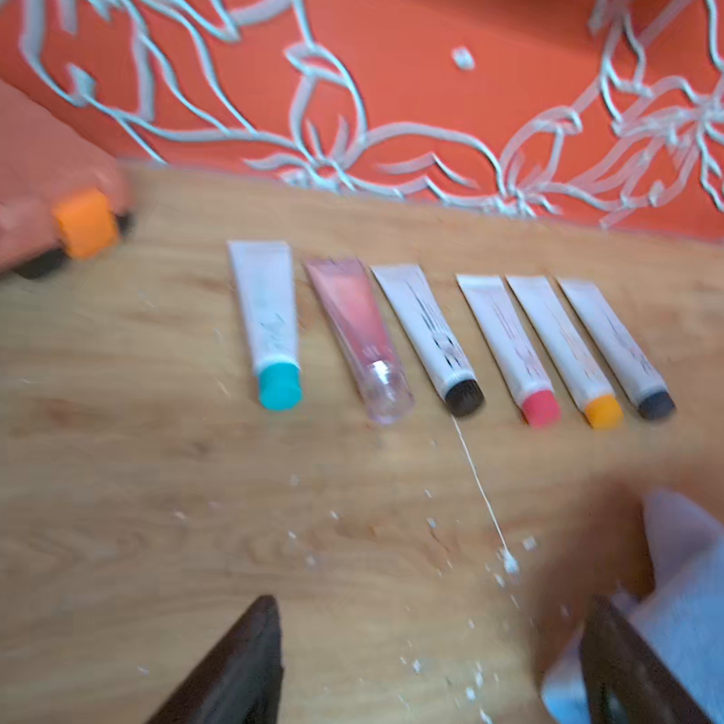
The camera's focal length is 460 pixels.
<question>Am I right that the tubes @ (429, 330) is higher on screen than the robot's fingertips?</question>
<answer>yep</answer>
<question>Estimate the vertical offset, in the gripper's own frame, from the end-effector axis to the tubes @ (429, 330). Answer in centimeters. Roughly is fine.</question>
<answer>down 7 cm</answer>
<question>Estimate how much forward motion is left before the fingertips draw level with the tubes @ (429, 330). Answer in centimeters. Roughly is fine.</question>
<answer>approximately 30 cm</answer>
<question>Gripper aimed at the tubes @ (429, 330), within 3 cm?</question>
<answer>nope</answer>
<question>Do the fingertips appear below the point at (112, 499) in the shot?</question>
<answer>yep</answer>
